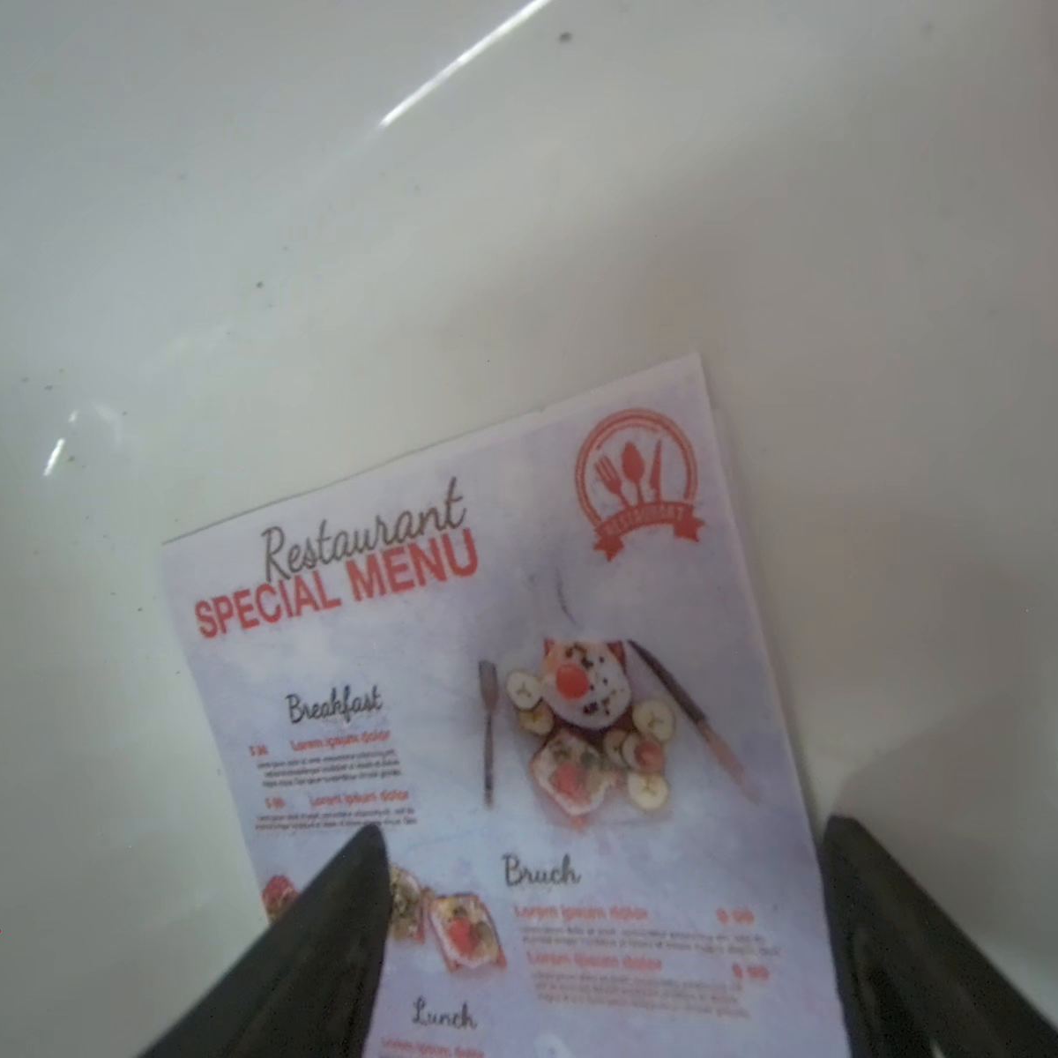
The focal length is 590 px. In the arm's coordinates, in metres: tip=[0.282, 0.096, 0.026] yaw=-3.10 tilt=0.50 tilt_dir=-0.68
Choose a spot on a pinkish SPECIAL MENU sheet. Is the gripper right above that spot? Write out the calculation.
Pinkish SPECIAL MENU sheet: pixel (473, 637)
Where the gripper would land: (639, 818)
Gap right in the image ≈ -0.034 m
Gap up in the image ≈ 0.026 m
Image right, in the arm's axes = (cos(yaw), sin(yaw)) = (cos(-3.10), sin(-3.10)) = (-0.999, -0.042)
Image up, in the arm's axes = (-sin(yaw), cos(yaw)) = (0.042, -0.999)
Move = gap right × image right + gap up × image up = -0.034 × (-0.999, -0.042) + 0.026 × (0.042, -0.999) = (0.035, -0.025) m
Goal = tip + move = (0.282, 0.096) + (0.035, -0.025) = (0.317, 0.071) m
Distance to move = √(0.035² + (-0.025)²) = 0.043 m
Lined up (within 0.02 m)? 0.043 ≥ 0.02, so no
